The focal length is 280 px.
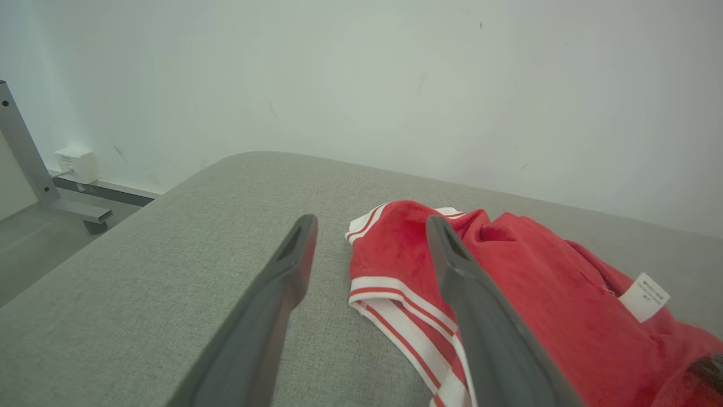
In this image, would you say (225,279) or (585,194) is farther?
(585,194)

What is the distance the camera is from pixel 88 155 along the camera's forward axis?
73.4 centimetres

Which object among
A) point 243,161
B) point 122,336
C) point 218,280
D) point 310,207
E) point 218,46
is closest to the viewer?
point 122,336

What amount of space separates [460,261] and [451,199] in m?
0.33

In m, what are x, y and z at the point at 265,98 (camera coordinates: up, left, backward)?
(0.263, 0.222, -0.610)

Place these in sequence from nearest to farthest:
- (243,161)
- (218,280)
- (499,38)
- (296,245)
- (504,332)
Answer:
1. (504,332)
2. (296,245)
3. (218,280)
4. (243,161)
5. (499,38)

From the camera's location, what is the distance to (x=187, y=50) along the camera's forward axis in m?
0.58

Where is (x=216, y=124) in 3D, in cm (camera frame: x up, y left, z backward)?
(22.1, 36.1, -65.7)

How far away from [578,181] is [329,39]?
622mm

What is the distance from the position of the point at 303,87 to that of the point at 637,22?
0.64 meters

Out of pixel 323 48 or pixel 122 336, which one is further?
pixel 323 48

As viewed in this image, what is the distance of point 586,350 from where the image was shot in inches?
6.73

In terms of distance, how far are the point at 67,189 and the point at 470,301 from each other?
3.848 ft

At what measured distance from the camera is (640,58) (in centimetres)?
47.5

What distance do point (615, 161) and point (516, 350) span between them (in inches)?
29.09

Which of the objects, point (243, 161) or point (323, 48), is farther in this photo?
point (323, 48)

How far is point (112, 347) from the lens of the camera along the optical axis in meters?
0.17

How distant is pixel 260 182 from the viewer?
0.38 meters

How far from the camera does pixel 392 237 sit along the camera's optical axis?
0.758 feet

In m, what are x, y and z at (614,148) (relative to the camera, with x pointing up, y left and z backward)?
(0.140, -0.534, -0.558)

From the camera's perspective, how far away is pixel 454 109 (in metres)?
0.57

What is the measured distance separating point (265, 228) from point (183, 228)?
0.09 metres

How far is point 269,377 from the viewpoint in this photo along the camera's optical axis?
6.5cm
